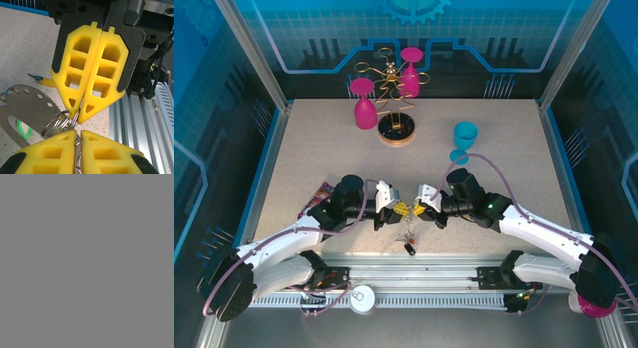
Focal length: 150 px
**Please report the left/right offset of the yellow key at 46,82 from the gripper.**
7.5 cm left

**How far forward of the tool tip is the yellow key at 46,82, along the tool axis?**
24.3 cm

